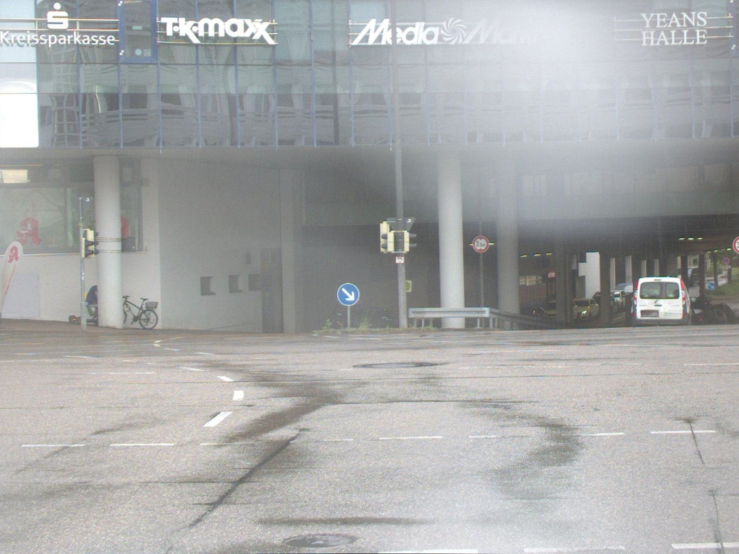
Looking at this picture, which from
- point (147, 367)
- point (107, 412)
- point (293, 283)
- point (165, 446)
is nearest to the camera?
point (165, 446)

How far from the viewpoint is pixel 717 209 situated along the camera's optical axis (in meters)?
58.5

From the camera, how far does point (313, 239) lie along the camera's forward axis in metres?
63.4

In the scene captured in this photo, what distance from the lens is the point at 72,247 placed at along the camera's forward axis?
5195 centimetres

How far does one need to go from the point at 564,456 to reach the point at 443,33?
39.1 metres

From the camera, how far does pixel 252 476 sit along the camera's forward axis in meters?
10.4

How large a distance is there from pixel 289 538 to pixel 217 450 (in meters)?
3.98

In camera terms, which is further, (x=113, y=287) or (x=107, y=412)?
(x=113, y=287)

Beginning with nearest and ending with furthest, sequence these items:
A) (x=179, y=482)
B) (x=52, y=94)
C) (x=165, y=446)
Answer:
(x=179, y=482) → (x=165, y=446) → (x=52, y=94)

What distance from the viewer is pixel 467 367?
2153cm

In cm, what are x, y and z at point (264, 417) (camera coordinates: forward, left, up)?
(1458, 97, -129)

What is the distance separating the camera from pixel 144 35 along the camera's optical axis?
4750 cm

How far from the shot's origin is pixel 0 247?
51.4 metres

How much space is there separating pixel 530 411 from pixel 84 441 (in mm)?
4165

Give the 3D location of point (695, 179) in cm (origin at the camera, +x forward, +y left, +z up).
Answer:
(5876, -1210, 360)

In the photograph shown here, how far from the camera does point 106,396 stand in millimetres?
16917

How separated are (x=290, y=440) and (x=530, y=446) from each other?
187cm

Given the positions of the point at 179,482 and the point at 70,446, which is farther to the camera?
the point at 70,446

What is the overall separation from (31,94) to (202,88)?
5.14 m

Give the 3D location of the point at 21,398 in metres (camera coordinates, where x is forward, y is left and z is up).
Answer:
(17.15, 3.78, -1.31)

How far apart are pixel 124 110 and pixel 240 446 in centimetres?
3645

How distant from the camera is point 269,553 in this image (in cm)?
745

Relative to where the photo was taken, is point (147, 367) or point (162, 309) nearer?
point (147, 367)
